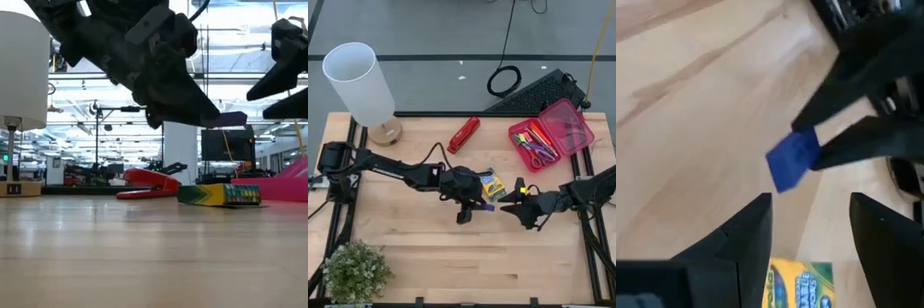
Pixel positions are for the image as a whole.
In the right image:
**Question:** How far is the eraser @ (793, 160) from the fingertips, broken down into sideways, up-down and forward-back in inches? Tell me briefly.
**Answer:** Roughly 0.3 inches left, 0.2 inches up and 1.1 inches forward.

